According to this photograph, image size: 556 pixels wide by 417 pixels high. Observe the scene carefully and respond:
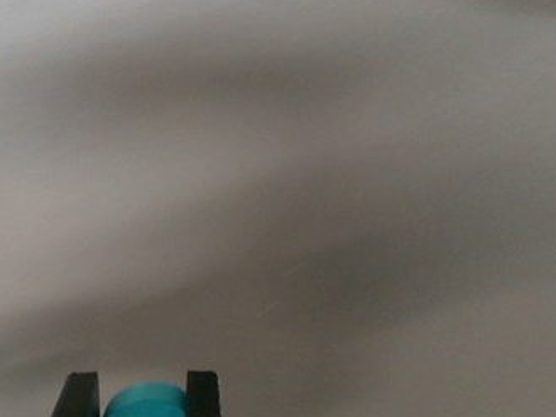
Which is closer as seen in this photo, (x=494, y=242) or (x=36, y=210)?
(x=36, y=210)

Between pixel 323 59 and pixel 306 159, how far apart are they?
3.0 cm

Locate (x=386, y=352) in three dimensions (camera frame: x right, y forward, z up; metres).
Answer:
(0.034, 0.223, -0.046)

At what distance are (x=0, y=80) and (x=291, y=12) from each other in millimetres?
85

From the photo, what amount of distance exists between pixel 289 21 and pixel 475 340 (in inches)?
4.76

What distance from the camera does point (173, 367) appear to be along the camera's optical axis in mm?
211

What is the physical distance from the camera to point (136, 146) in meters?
0.188

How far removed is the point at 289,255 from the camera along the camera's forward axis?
207 mm

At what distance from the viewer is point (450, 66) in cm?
20.0

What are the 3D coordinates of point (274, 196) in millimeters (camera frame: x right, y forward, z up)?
(-2, 201, 4)

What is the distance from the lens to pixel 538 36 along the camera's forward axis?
0.664 ft

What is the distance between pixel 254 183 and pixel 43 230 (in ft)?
0.213

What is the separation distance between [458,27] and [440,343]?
0.101 meters

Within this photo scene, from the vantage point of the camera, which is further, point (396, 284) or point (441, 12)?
point (396, 284)

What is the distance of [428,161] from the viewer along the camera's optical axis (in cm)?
20.7

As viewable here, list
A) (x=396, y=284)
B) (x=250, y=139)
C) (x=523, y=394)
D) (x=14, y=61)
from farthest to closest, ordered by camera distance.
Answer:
1. (x=523, y=394)
2. (x=396, y=284)
3. (x=250, y=139)
4. (x=14, y=61)

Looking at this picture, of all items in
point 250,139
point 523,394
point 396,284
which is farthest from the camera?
point 523,394

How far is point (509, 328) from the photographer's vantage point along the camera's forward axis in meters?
0.229

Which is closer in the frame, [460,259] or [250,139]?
[250,139]

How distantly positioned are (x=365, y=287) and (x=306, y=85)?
6.8 centimetres

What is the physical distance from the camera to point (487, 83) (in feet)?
0.667

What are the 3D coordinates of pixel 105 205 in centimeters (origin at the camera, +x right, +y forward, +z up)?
(-5.1, 19.1, 0.1)

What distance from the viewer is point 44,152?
0.183m
